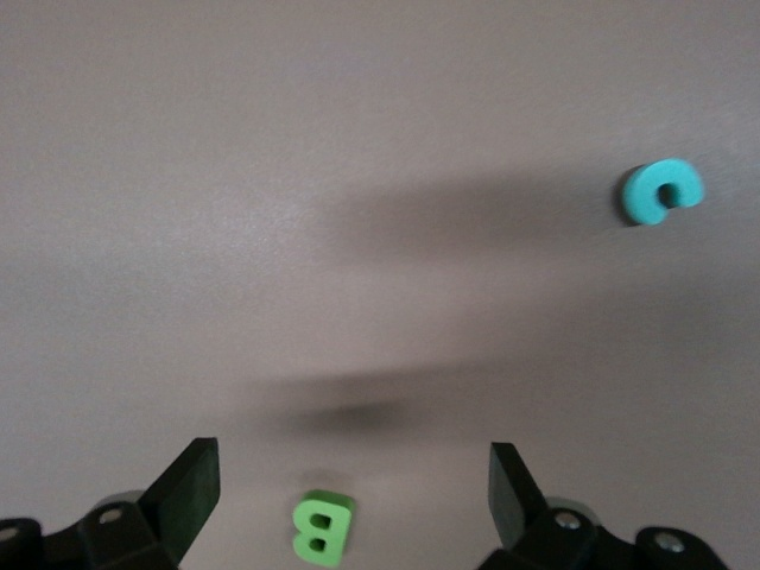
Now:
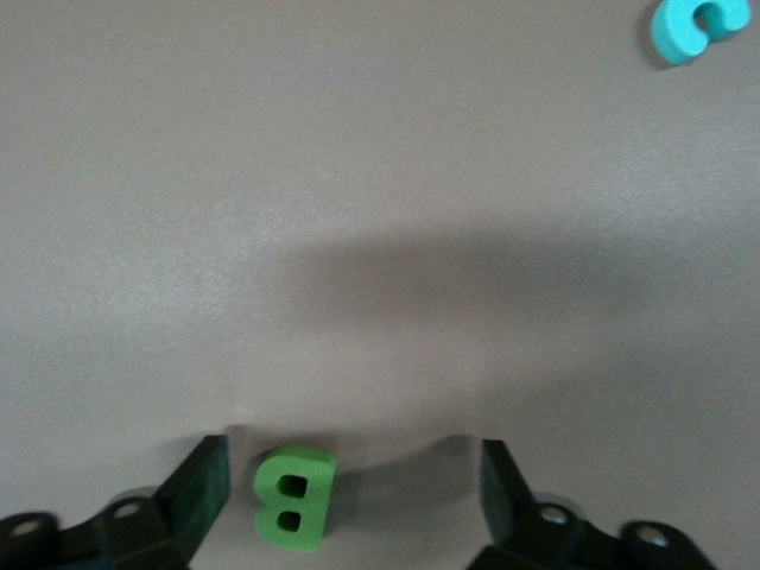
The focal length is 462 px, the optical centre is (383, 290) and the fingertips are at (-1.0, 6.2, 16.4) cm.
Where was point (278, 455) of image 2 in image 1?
[310, 499]
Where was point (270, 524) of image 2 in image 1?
[304, 546]
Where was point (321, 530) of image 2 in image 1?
[341, 551]
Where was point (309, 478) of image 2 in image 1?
[333, 516]
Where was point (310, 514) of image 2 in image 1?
[333, 541]
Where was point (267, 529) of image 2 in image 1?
[302, 549]
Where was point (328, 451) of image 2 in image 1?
[347, 496]
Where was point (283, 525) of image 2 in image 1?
[313, 547]
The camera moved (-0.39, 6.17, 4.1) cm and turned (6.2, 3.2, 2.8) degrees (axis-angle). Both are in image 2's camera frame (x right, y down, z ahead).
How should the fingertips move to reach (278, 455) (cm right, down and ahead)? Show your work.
In image 1: (310, 499)
Lens distortion: small
Without the rotation = (310, 499) rotated by (-6.2, -3.2, -2.8) degrees = (291, 569)
Shift in y = 569 - 455 = 114 px
Pixels from centre = 569 - 290 = 279 px
Depth = (focal length * move down - pixels from centre * move ahead) / shift = (462 * 6.17 - 279 * 4.1) / 114 = (2850.54 - 1143.9) / 114 = 1706.64 / 114 = 15.0 cm
Right of the camera = (x - centre x) * depth / focal length = (278 - 383) * 15.0 / 462 = -3.4 cm
Down from the camera = (y - centre y) * depth / focal length = (455 - 290) * 15.0 / 462 = 5.4 cm
Offset = (right, down, depth) - fingertips = (-3.4, 5.4, 15.0) - (-1.0, 6.2, 16.4) = (-2.4, -0.8, -1.4) cm
Between the fingers? maybe
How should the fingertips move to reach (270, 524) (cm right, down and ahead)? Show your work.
In image 1: (304, 546)
Lens distortion: small
Without the rotation = (304, 546) rotated by (-6.2, -3.2, -2.8) degrees = (286, 624)
Shift in y = 624 - 524 = 100 px
Pixels from centre = 624 - 290 = 334 px
Depth = (focal length * move down - pixels from centre * move ahead) / shift = (462 * 6.17 - 334 * 4.1) / 100 = (2850.54 - 1369.4) / 100 = 1481.14 / 100 = 14.8 cm
Right of the camera = (x - centre x) * depth / focal length = (270 - 383) * 14.8 / 462 = -3.6 cm
Down from the camera = (y - centre y) * depth / focal length = (524 - 290) * 14.8 / 462 = 7.5 cm
Offset = (right, down, depth) - fingertips = (-3.6, 7.5, 14.8) - (-1.0, 6.2, 16.4) = (-2.6, 1.3, -1.6) cm
Between the fingers? maybe
